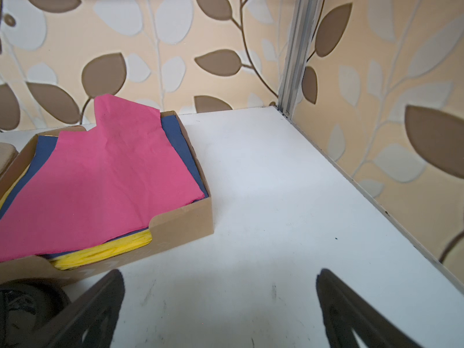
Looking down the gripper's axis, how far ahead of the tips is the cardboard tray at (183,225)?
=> about 9.1 centimeters
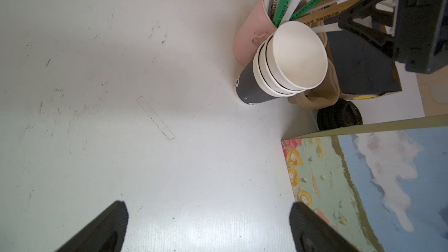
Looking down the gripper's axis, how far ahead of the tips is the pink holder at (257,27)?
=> about 24.5 centimeters
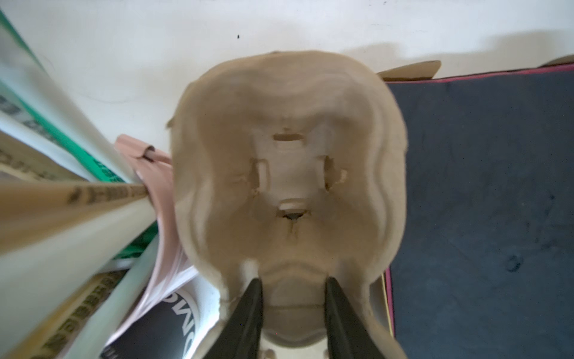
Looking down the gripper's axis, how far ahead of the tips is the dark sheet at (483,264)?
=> about 3.7 centimeters
